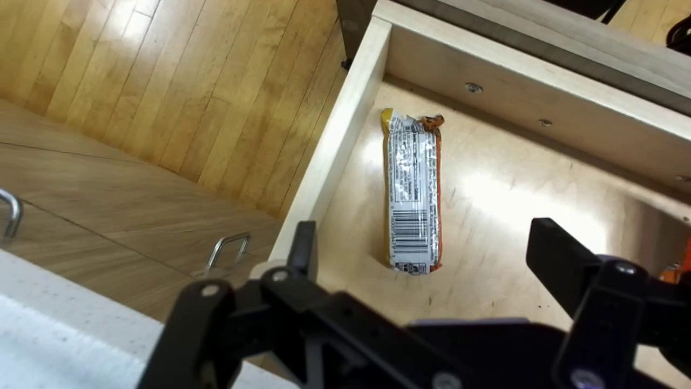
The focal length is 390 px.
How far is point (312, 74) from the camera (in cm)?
103.2
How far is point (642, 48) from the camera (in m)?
0.202
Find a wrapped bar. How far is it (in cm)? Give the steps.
Location: (413, 195)
Opposite edges: (409, 273), (412, 117)
Apparent size = √((412 - 409)² + (273 - 117)²) = 156 px
Physical size ≈ 11.8 cm
Depth = focal length · physical size / apparent size = 390 · 11.8 / 156 = 29.5 cm
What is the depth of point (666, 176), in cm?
28.4
